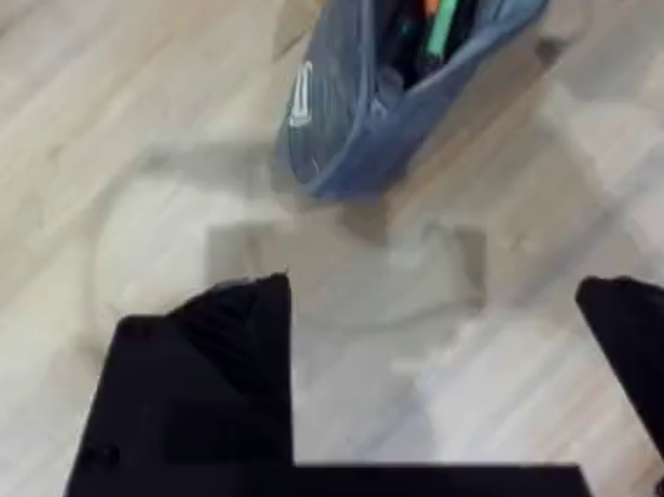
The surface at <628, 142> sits 18.2 inches from the camera.
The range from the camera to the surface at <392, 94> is 13.7 inches.
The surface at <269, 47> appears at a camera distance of 17.0 inches.
